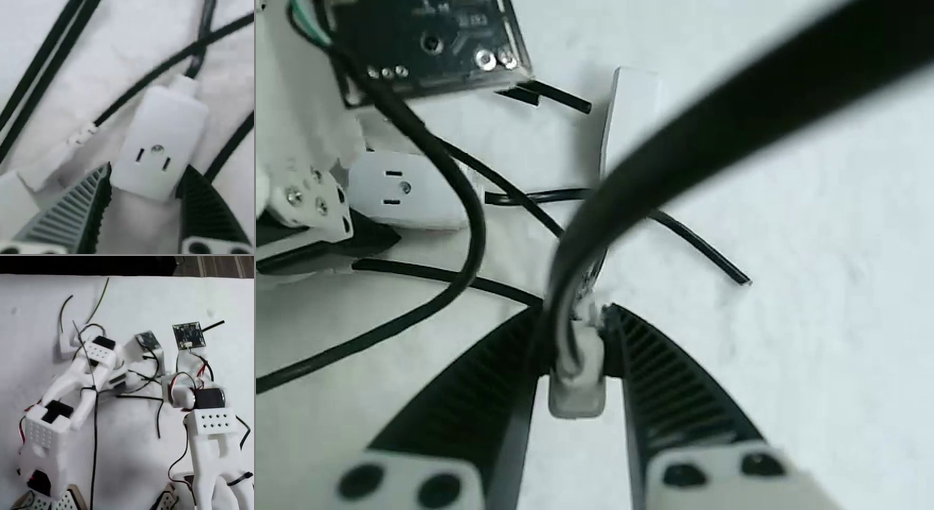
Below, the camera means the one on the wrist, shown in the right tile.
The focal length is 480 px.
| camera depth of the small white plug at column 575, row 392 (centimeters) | 12 |
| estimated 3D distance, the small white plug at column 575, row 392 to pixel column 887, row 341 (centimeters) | 17 |
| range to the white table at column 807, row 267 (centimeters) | 22 |
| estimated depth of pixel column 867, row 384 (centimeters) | 22 |
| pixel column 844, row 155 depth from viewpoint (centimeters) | 23 |
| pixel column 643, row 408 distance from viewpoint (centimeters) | 10 |
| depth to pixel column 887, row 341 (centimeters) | 22 |
